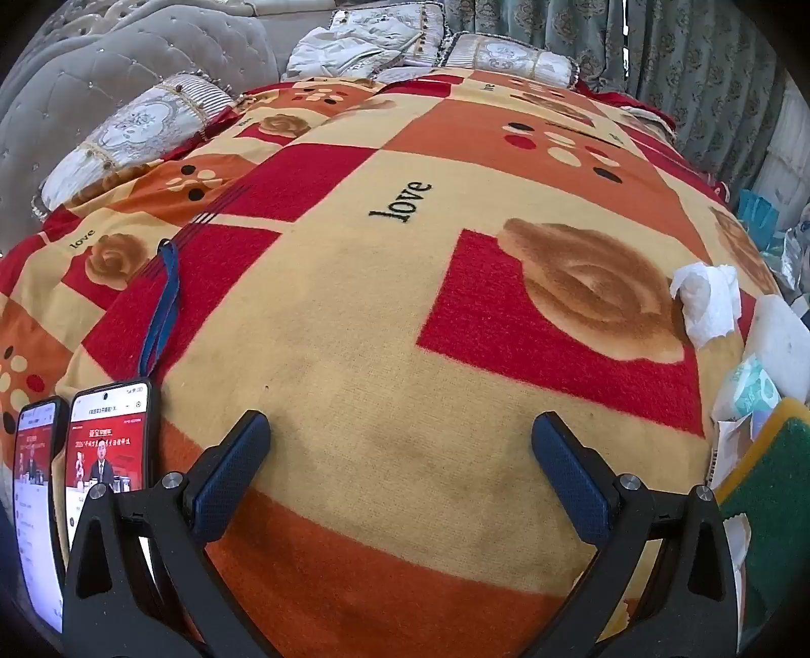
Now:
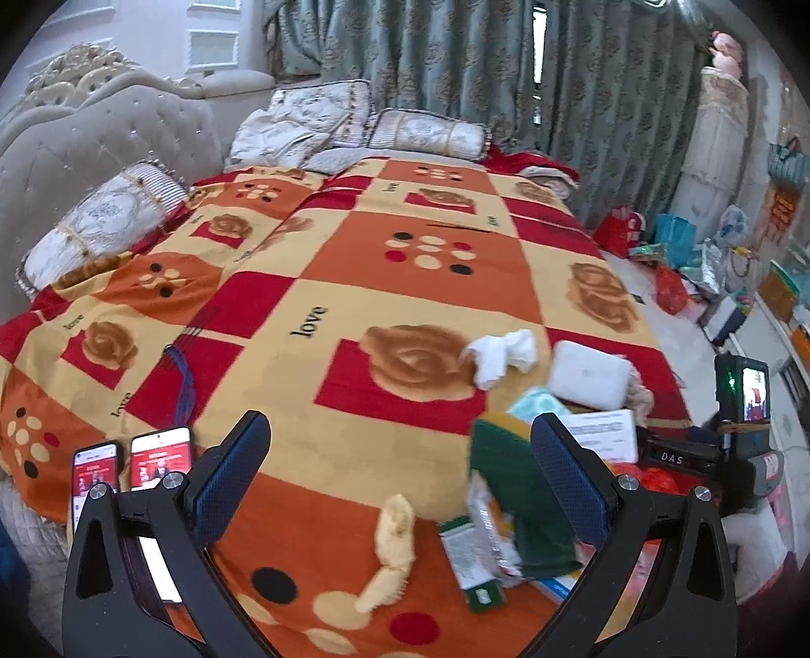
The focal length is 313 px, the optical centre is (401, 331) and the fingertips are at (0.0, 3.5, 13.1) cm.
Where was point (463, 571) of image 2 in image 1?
out of view
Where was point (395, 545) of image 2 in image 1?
out of view
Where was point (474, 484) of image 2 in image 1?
[732, 537]
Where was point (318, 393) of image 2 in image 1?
[428, 324]
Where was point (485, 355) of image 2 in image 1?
[712, 292]
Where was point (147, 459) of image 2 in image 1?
[86, 438]
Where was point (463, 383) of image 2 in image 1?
[669, 334]
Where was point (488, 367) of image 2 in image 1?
[718, 312]
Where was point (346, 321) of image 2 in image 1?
[467, 204]
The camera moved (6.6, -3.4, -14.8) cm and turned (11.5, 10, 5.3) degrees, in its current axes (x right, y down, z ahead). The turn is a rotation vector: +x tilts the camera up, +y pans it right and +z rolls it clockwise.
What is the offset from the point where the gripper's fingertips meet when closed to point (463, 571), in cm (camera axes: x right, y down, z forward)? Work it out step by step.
In image 1: out of view, so can't triangulate
Estimated depth ≈ 16.0 cm
Right of the camera ≈ 4.2 cm
Down from the camera ≈ 16.0 cm
From the fingertips = (right, down, depth) - fingertips = (4.2, 16.0, 16.0) - (0.0, 3.5, 13.1) = (4.2, 12.5, 2.9) cm
Between the fingers? no
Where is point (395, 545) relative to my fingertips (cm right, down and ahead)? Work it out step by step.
In image 1: out of view, so can't triangulate
Estimated depth ≈ 17.3 cm
Right of the camera ≈ -0.4 cm
Down from the camera ≈ 14.2 cm
From the fingertips = (right, down, depth) - fingertips = (-0.4, 14.2, 17.3) - (0.0, 3.5, 13.1) = (-0.4, 10.7, 4.2) cm
Between the fingers? no
